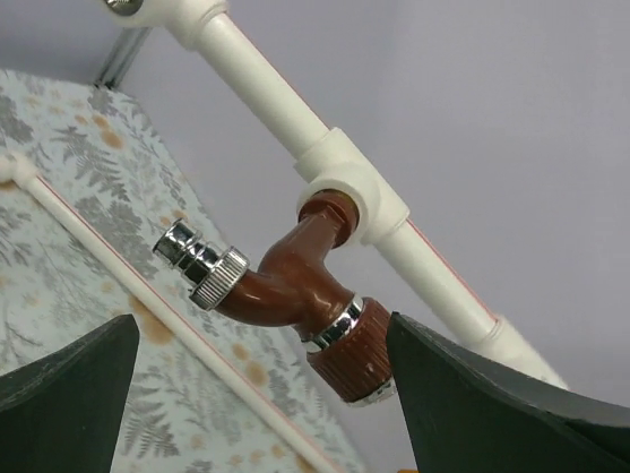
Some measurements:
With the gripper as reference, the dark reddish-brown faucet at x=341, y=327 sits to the right.
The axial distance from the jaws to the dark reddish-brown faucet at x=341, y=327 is 0.01 m.
